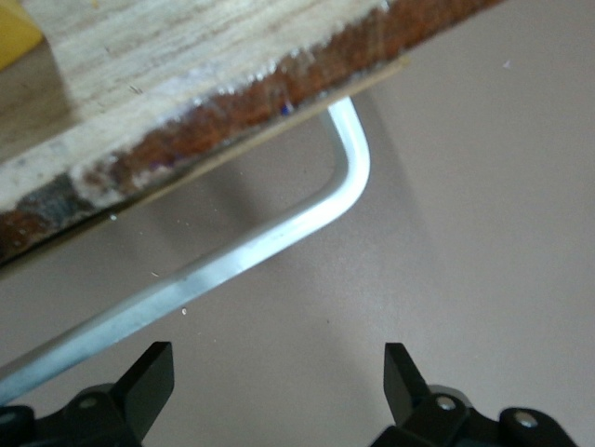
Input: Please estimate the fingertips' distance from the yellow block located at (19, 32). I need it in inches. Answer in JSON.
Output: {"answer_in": 5.9}
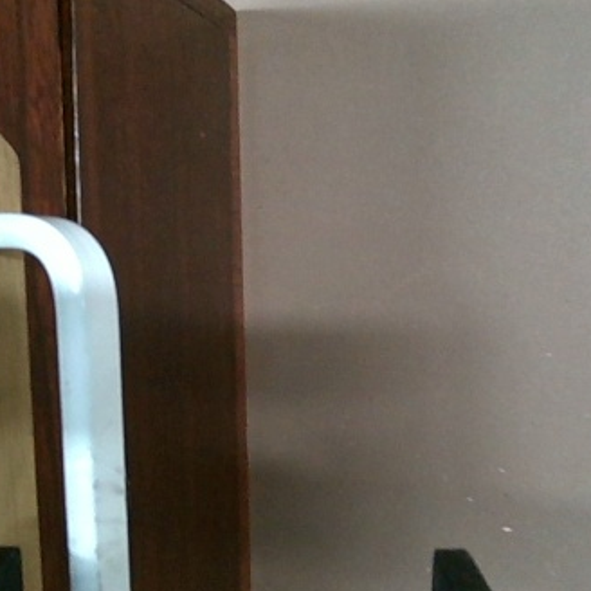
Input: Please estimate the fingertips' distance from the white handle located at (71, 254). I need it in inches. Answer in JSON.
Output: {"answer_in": 3.3}
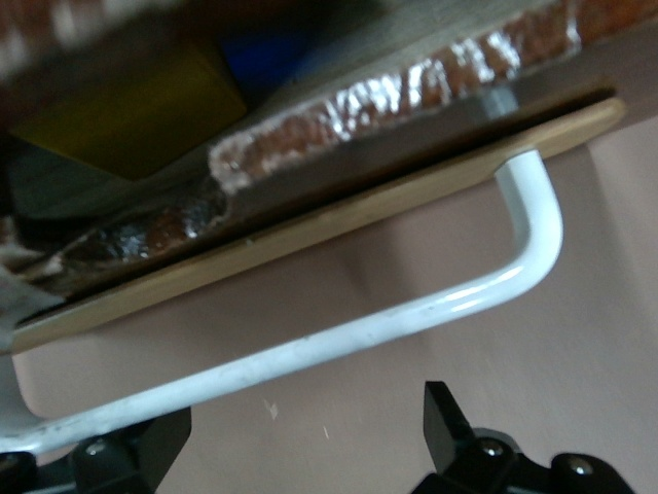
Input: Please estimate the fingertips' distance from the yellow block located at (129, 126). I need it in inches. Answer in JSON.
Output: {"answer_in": 4.9}
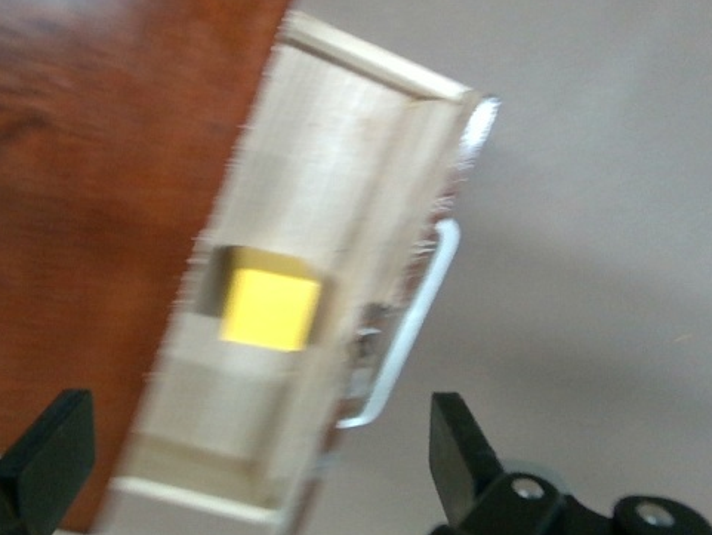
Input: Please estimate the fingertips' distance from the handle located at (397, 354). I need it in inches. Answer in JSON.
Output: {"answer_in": 9.8}
